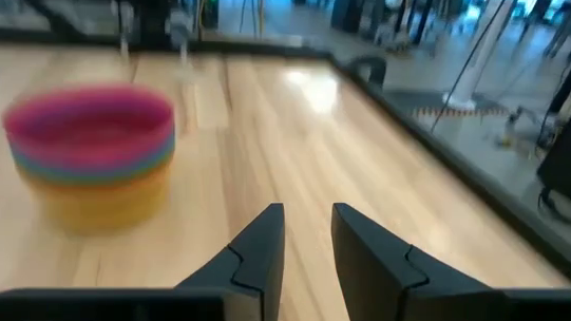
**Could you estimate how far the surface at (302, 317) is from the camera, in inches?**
Roughly 9.0 in.

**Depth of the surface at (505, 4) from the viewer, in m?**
Roughly 2.383 m.

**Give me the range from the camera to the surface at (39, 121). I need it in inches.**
Roughly 10.4 in.

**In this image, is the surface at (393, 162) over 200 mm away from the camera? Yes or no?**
Yes.

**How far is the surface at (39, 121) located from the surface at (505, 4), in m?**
Roughly 2.942 m.

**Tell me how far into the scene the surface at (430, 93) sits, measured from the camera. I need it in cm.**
Roughly 284.8 cm.

